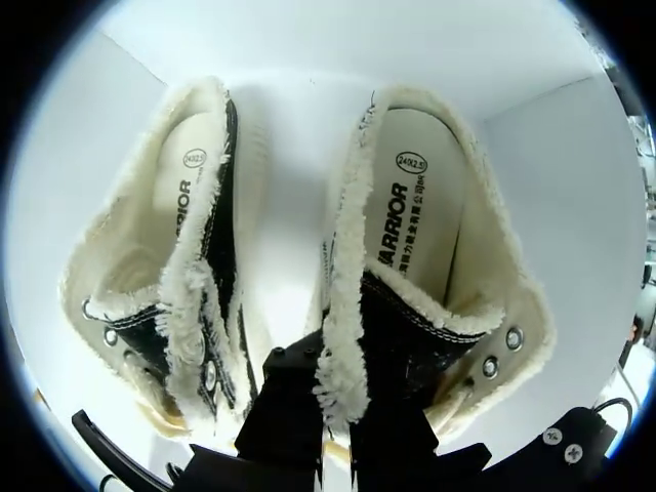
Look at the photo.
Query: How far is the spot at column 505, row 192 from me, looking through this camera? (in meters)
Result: I'd say 0.15 m.
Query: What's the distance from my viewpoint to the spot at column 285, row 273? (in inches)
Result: Depth: 5 in.
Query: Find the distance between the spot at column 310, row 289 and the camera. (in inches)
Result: It's roughly 5 in from the lens.
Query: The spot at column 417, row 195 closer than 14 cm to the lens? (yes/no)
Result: Yes
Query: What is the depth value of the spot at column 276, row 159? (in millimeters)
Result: That's 121 mm.
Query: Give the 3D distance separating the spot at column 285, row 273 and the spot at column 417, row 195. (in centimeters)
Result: approx 9 cm
